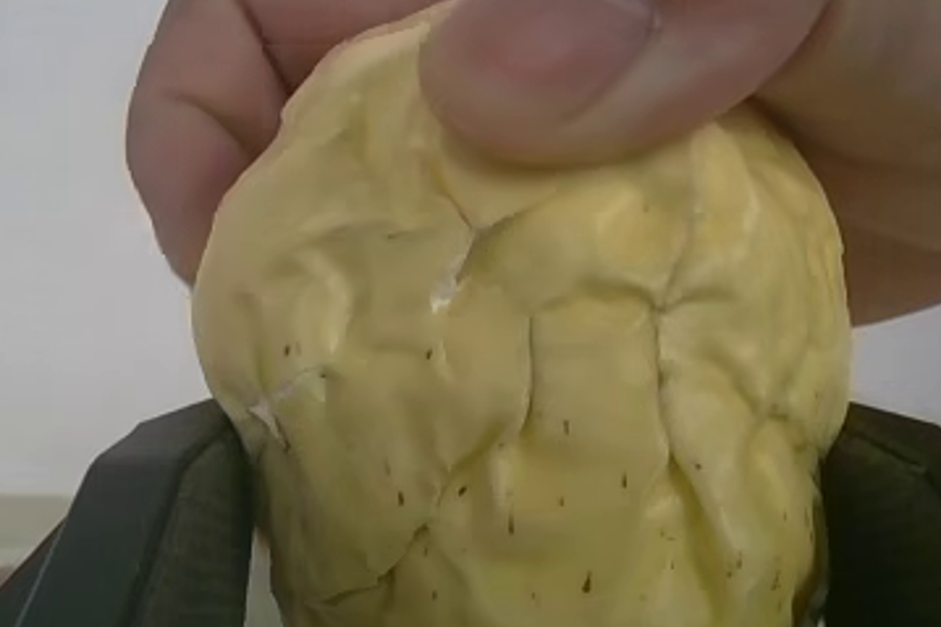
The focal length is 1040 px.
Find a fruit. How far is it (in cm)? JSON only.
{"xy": [530, 402], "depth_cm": 7.6}
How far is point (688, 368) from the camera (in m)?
0.077
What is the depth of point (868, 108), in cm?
9.7
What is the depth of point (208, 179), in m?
0.119
